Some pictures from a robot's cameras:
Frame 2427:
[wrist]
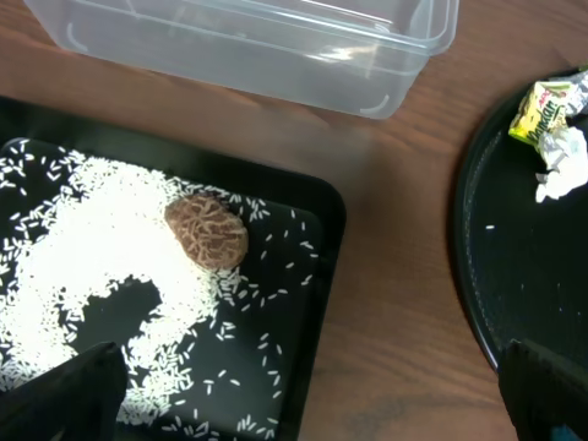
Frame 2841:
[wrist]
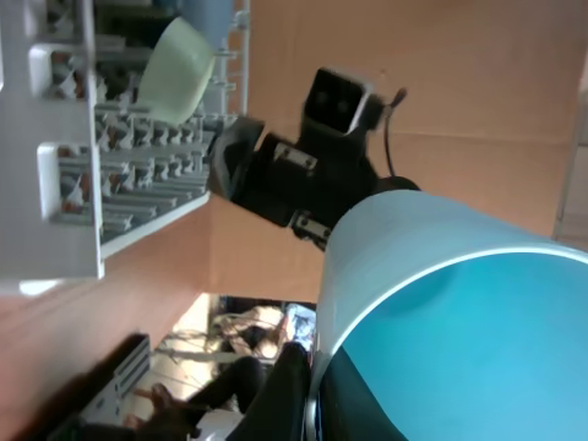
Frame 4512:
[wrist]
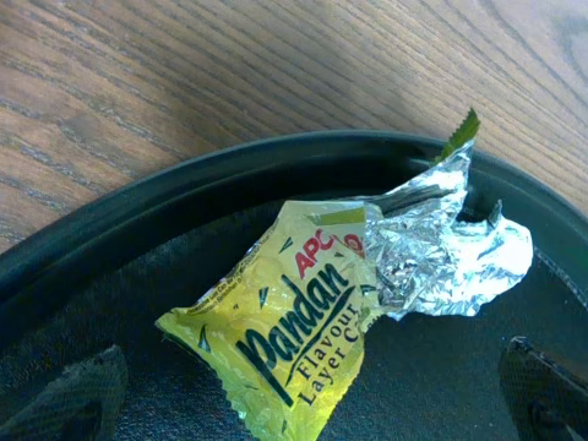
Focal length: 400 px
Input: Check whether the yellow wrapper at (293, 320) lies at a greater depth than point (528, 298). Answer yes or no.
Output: No
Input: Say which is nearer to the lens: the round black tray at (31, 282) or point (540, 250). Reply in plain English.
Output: Weighing the round black tray at (31, 282) against point (540, 250) for camera distance, the nearer is the round black tray at (31, 282).
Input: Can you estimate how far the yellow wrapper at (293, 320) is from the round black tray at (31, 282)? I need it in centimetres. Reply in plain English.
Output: The distance separating the round black tray at (31, 282) and the yellow wrapper at (293, 320) is roughly 6 centimeters.
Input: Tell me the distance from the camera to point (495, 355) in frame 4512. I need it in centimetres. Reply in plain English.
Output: In camera coordinates, point (495, 355) in frame 4512 has a depth of 17 centimeters.
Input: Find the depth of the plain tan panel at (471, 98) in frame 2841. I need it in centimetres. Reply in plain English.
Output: The picture puts the plain tan panel at (471, 98) in frame 2841 at a depth of 83 centimeters.
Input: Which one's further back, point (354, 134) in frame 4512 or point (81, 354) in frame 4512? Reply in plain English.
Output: Given point (354, 134) in frame 4512 and point (81, 354) in frame 4512, the farther one from the lens is point (354, 134) in frame 4512.
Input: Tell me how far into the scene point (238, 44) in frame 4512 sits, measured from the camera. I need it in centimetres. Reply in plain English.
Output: Point (238, 44) in frame 4512 has a depth from the camera of 15 centimeters.
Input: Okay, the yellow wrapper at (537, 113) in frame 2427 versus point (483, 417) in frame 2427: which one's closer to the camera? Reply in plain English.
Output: The nearer to the camera, of the yellow wrapper at (537, 113) in frame 2427 and point (483, 417) in frame 2427, is point (483, 417) in frame 2427.
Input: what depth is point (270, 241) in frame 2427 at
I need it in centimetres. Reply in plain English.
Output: The distance from the camera to point (270, 241) in frame 2427 is 29 centimeters.
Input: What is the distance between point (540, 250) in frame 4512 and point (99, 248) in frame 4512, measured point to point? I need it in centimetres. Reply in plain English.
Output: The distance from point (540, 250) in frame 4512 to point (99, 248) in frame 4512 is 18 centimeters.
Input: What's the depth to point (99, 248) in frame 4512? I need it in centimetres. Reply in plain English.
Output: The estimated depth of point (99, 248) in frame 4512 from the camera is 10 centimeters.
